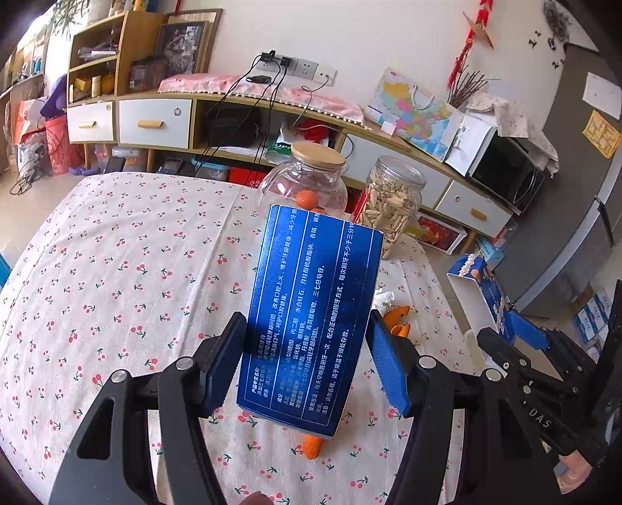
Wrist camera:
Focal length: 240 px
Prompt: How wide must the gripper open to fit around the toothpaste box in cm?
Response: about 5.3 cm

Prompt: What's nearer the camera in this picture, the toothpaste box or the crumpled tissue?
Response: the toothpaste box

Prompt: I'm wondering how far the toothpaste box at (311, 310) is from the crumpled tissue at (383, 300). (Unit: cm)
Response: about 21.3 cm

